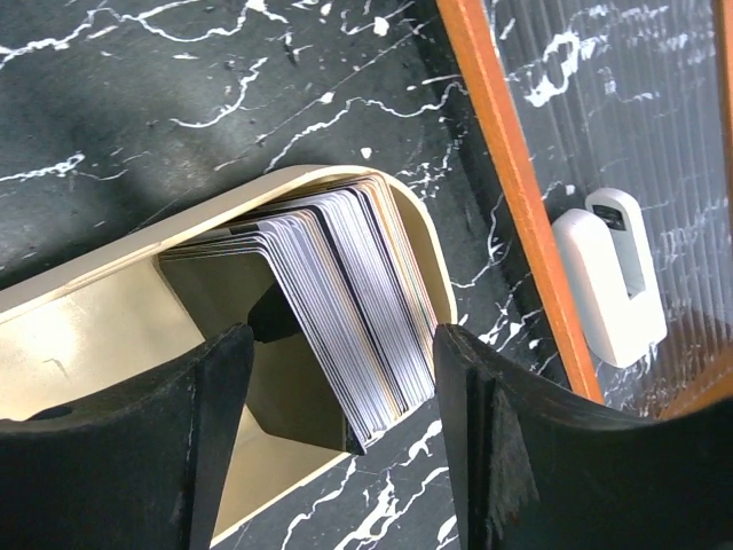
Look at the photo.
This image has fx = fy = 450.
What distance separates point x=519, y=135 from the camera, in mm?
approximately 194 mm
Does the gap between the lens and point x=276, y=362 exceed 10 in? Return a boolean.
false
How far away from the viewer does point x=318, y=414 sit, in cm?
approximately 15.1 cm
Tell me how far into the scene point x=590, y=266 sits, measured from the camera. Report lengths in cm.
approximately 23.0 cm
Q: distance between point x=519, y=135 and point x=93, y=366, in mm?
approximately 192 mm
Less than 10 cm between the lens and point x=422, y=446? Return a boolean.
false
